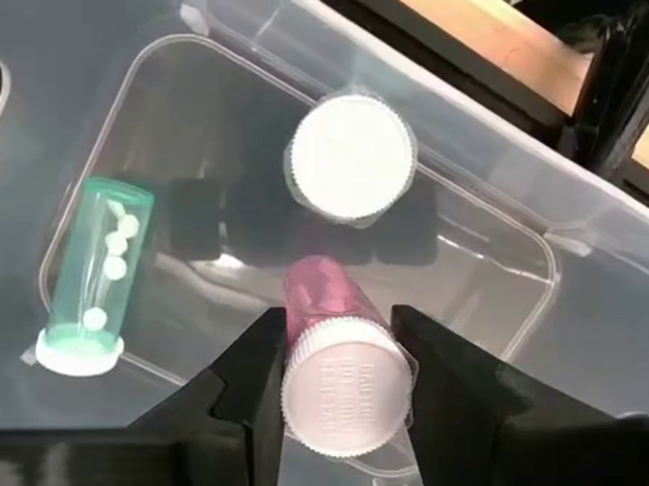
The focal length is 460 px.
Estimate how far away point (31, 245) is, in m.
0.170
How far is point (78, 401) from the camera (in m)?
0.184
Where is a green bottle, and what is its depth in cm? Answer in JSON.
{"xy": [98, 274], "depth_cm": 15.6}
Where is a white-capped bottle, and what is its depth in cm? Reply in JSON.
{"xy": [352, 156], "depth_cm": 9.4}
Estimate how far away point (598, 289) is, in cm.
16.7
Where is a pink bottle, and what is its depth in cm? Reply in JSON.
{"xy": [335, 360], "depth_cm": 8.1}
